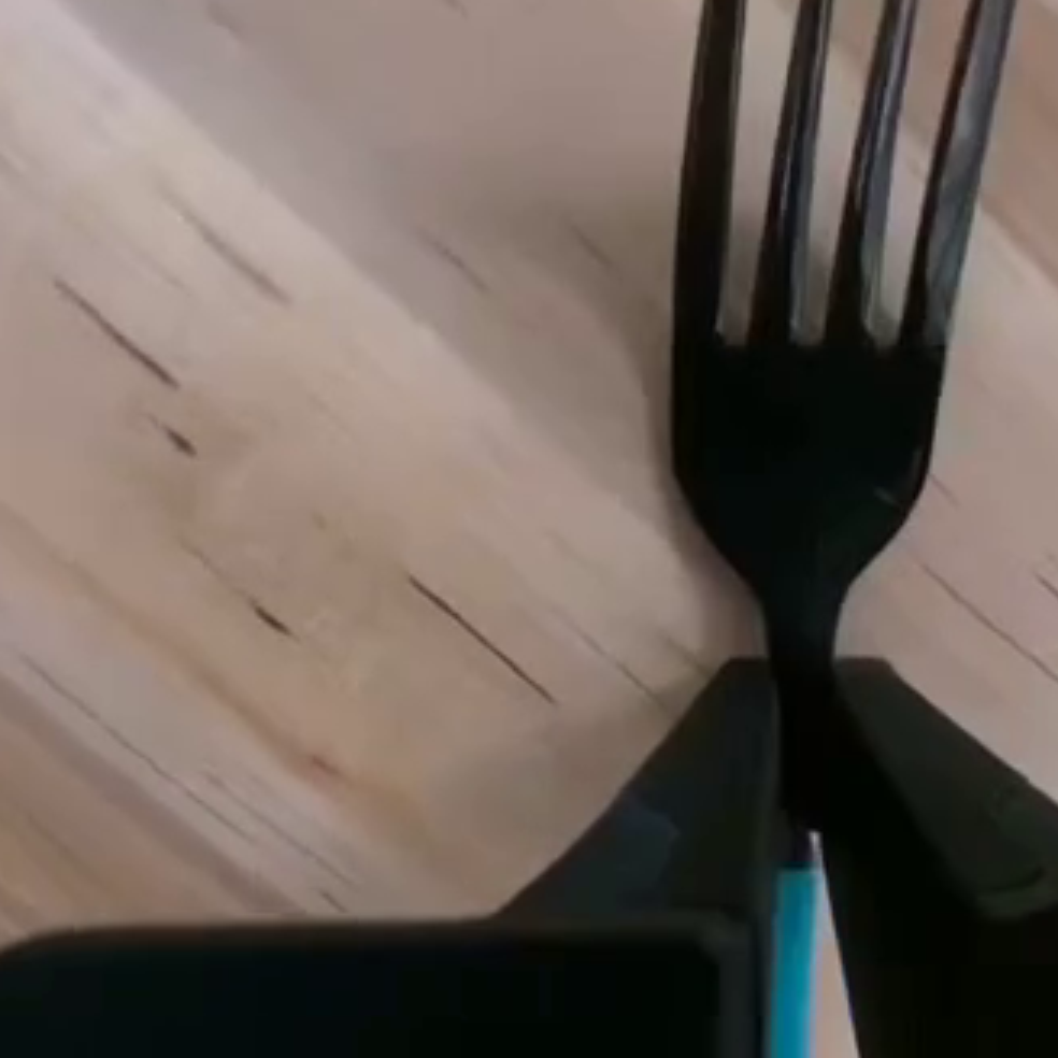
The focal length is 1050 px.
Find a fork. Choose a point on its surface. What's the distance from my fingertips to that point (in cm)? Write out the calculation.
Where the fingertips would meet: pixel (788, 696), depth ≈ 10.9 cm
Fork: pixel (808, 404), depth ≈ 8.4 cm
Ahead = object depth - fingertip depth = 8.4 - 10.9 = -2.5 cm
Right of the fingertips ≈ -0.1 cm
Down from the fingertips ≈ -2.8 cm
Distance = √(ahead² + right² + down²) = √((-2.5)² + (-0.1)² + (-2.8)²) = 3.8 cm
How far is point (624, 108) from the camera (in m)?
0.074
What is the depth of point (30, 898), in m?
0.090
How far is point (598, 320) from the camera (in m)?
0.077
